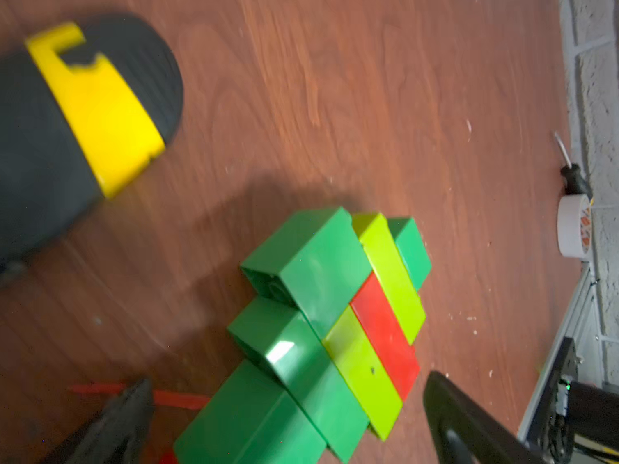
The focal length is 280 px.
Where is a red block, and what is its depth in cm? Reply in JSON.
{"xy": [372, 307], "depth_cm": 11.3}
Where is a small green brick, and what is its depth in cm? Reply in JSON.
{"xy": [273, 334], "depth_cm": 9.2}
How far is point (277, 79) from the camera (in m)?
0.131
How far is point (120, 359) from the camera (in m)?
0.093
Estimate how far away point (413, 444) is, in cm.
19.1
